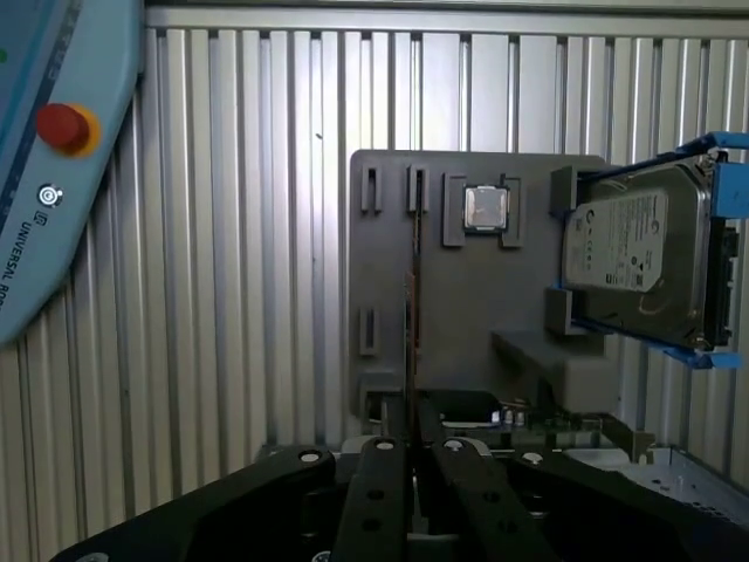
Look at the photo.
If you rotated the image a full 360 degrees, which side of the small silver processor chip seen at (485, 205) would the hard drive be on, right or left?
Right
In a top-bottom mirrored copy of this photo, which side shows the hard drive, right or left?
Right
